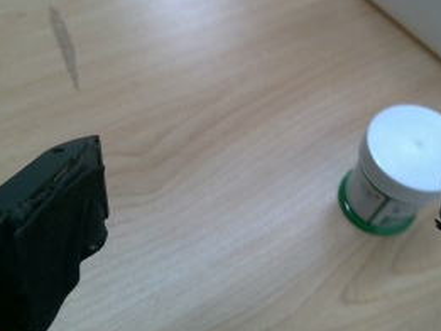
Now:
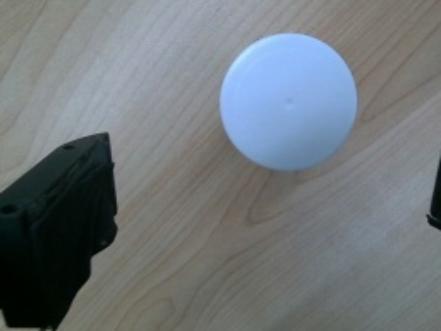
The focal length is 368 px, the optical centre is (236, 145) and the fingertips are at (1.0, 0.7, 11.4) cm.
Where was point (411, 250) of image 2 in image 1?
out of view
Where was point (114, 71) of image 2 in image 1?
[253, 147]
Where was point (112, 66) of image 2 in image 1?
[253, 144]
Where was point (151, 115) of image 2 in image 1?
[274, 184]
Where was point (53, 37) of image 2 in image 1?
[217, 117]
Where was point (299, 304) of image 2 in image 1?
out of view
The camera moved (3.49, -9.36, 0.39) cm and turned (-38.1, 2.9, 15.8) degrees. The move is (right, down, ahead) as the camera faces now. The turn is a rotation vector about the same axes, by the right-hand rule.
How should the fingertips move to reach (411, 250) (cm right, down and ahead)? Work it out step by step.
In image 1: out of view, so can't triangulate
Depth ≈ 16.5 cm
Right of the camera = (x - centre x) * depth / focal length = (411 - 236) * 16.5 / 368 = 7.8 cm
Down from the camera = (y - centre y) * depth / focal length = (250 - 145) * 16.5 / 368 = 4.7 cm
From the fingertips = (right, down, depth) - fingertips = (7.8, 4.7, 16.5) - (1.0, 0.7, 11.4) = (6.8, 4.0, 5.1) cm
Would closing now pinch that exact spot? no
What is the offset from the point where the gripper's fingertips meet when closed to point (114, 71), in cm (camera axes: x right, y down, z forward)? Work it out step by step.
In image 1: (253, 147)
Lens distortion: small
With the camera's turn undone = (253, 147) rotated by (38.1, -2.9, -15.8) degrees = (195, -140)
Parallax in y = -140 - 71 = -211 px
Pixels from centre = -140 - 145 = -285 px
Depth = (focal length * move down - pixels from centre * move ahead) / parallax = (368 * (-9.36) - (-285) * 0.39) / (-211) = (-3444.48 - (-111.15)) / (-211) = -3333.33 / (-211) = 15.8 cm
Right of the camera = (x - centre x) * depth / focal length = (114 - 236) * 15.8 / 368 = -5.2 cm
Down from the camera = (y - centre y) * depth / focal length = (71 - 145) * 15.8 / 368 = -3.2 cm
From the fingertips = (right, down, depth) - fingertips = (-5.2, -3.2, 15.8) - (1.0, 0.7, 11.4) = (-6.2, -3.9, 4.4) cm
Would closing now pinch that exact spot? no
